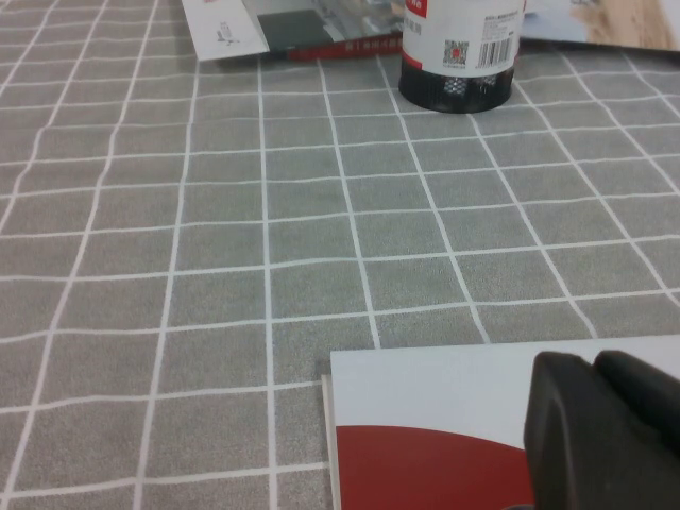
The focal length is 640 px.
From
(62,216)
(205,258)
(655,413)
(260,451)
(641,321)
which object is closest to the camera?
(655,413)

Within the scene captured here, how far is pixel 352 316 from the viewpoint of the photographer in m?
0.31

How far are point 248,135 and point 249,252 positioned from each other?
0.12m

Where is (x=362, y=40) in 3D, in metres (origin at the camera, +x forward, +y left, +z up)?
(0.515, -0.024, 0.178)

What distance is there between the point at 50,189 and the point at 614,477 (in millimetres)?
385

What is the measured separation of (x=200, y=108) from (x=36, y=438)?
0.28 meters

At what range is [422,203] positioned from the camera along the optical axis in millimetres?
376

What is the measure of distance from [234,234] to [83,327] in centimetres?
9.4

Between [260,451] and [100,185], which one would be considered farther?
[100,185]

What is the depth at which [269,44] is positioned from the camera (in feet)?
1.66

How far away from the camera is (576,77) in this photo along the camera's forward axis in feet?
1.64

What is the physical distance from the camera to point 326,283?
12.76 inches

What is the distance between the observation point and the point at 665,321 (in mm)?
301

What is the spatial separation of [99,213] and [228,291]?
4.21 inches

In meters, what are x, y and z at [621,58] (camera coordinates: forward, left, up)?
(0.521, -0.231, 0.165)

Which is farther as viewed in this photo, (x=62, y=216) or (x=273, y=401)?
(x=62, y=216)

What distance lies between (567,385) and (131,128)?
40.8 centimetres

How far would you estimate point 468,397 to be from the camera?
0.865ft

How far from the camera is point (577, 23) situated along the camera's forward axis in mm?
534

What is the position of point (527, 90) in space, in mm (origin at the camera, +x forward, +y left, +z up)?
(483, -145, 129)

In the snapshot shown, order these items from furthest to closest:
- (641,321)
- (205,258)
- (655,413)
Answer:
(205,258) > (641,321) > (655,413)

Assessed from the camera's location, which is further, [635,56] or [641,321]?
[635,56]

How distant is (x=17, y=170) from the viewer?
0.41 metres
